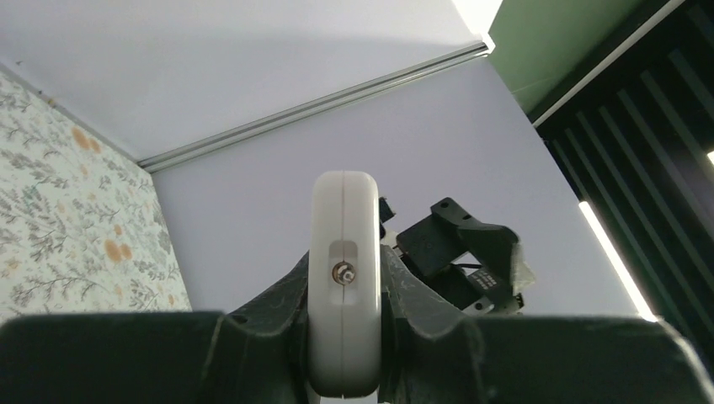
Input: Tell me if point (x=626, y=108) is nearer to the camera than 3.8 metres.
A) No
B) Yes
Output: B
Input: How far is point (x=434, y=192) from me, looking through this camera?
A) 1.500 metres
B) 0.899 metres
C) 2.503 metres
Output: B
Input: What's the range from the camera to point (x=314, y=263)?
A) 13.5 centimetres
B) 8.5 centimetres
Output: B
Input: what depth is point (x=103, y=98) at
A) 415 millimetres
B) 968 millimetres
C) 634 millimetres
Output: C
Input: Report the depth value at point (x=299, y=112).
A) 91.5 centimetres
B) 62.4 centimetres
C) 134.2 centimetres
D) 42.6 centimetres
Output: A
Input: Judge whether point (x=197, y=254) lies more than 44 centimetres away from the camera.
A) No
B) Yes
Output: B
